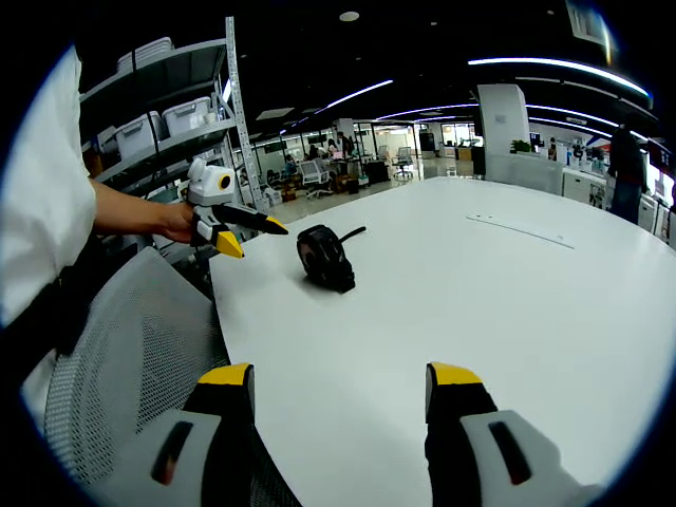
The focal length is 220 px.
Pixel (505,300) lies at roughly 229 mm from the camera.
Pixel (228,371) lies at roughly 87 mm from the camera.
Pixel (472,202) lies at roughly 607 mm from the camera.
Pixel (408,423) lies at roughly 139 mm from the camera.
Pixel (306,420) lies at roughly 156 mm from the camera.
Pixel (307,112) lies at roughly 5018 mm from the camera.
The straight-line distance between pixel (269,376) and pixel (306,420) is 70 mm.
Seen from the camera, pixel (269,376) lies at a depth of 205 mm.
